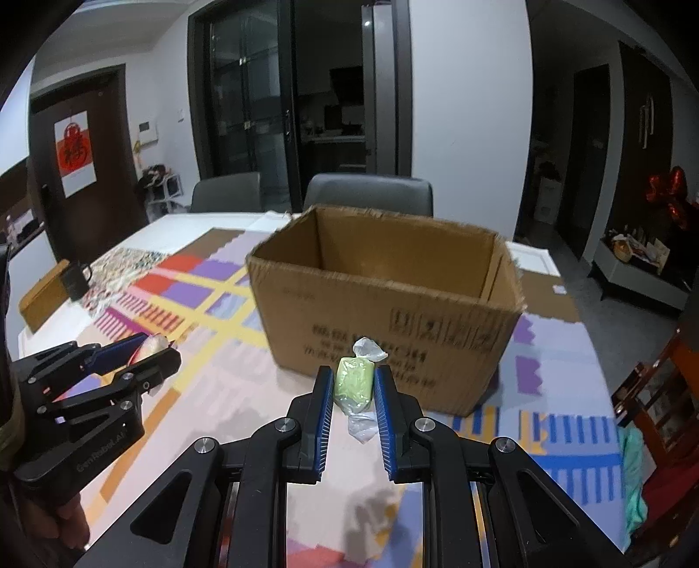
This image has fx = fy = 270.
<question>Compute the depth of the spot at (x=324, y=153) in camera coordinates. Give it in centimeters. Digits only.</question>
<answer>316.2</answer>
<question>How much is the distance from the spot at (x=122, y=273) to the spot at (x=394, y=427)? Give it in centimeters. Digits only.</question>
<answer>83.9</answer>
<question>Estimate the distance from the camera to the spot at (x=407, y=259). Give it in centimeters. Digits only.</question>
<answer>32.5</answer>
